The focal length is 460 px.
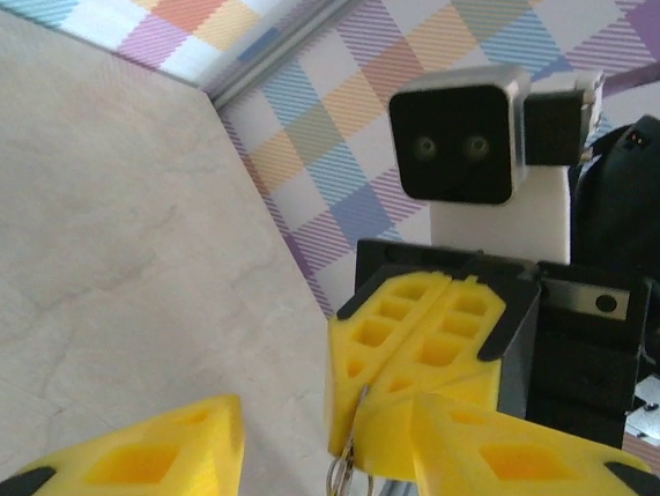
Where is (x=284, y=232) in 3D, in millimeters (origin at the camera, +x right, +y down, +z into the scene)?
(-86, -29, 864)

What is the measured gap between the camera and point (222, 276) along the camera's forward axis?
1.886 ft

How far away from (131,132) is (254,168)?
328 mm

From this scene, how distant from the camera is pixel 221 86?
84.6 cm

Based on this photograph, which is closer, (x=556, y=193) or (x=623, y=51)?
(x=556, y=193)

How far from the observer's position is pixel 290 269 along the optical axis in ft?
2.441

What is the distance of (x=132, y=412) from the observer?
1.212ft

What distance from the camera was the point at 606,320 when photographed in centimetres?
14.8

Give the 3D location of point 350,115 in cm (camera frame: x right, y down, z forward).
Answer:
(3.7, -23.6, 80.6)

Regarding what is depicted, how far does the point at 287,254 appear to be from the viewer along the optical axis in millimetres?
764

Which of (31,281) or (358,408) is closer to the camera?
(358,408)

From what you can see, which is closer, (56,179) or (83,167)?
(56,179)

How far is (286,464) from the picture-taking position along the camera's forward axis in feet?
1.618

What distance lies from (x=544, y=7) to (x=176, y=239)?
2.093 feet

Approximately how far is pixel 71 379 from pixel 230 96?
0.644 metres

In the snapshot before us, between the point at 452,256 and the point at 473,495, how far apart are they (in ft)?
0.370

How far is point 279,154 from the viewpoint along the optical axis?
2.816 ft

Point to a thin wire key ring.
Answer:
(343, 493)
